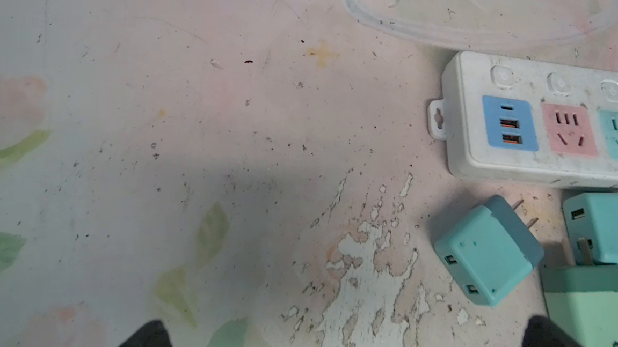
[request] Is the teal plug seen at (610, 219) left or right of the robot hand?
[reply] Right
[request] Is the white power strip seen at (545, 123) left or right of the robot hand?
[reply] Right
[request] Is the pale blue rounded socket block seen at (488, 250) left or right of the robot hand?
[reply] Right
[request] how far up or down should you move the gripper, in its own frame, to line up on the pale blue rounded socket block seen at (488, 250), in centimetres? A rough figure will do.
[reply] Down by 6 cm
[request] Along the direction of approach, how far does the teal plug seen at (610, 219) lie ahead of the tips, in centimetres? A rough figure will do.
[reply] About 11 cm
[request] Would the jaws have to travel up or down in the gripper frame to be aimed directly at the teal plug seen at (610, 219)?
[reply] Down
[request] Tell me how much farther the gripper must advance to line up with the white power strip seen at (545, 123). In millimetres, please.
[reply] About 150 mm
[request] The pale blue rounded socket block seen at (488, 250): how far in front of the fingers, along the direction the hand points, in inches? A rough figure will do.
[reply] About 3 in
